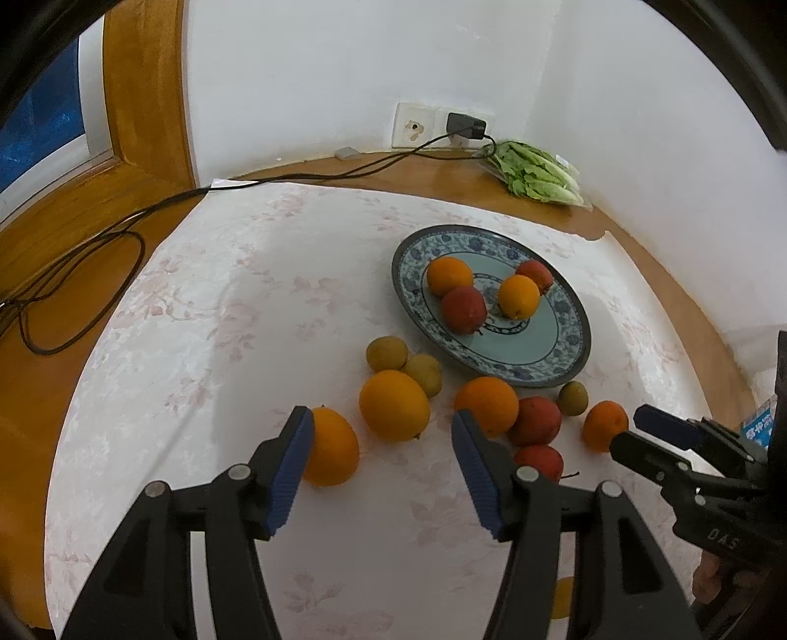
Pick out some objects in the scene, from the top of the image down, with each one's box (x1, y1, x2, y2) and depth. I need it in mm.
- white wall socket: [392, 102, 494, 148], 441 mm
- black power plug: [446, 112, 486, 139], 429 mm
- green leafy vegetable: [487, 141, 586, 206], 414 mm
- blue patterned plate: [392, 225, 591, 387], 210 mm
- orange fruit: [426, 256, 474, 298], 206 mm
- red fruit: [515, 260, 553, 295], 227 mm
- orange fruit: [498, 275, 540, 320], 204 mm
- red fruit: [441, 286, 487, 335], 188 mm
- small green fruit: [366, 336, 408, 373], 169 mm
- small green fruit: [402, 353, 442, 398], 166 mm
- orange fruit: [359, 370, 430, 442], 142 mm
- orange fruit: [454, 377, 519, 438], 146 mm
- small green fruit: [556, 381, 589, 416], 169 mm
- red fruit: [508, 396, 562, 447], 146 mm
- orange fruit: [582, 400, 629, 453], 151 mm
- orange fruit: [303, 407, 360, 486], 123 mm
- red fruit: [514, 445, 564, 482], 131 mm

